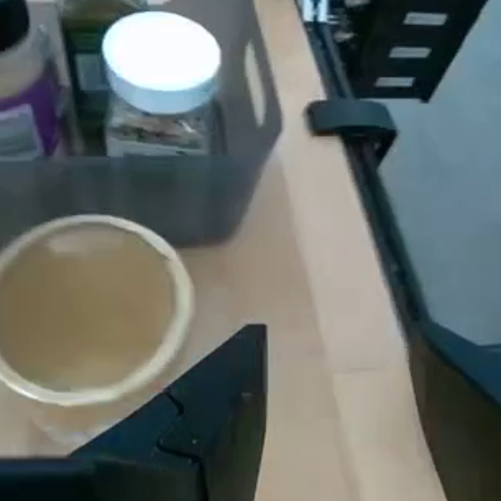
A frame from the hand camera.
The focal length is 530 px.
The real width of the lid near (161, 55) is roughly 4.3 centimetres.
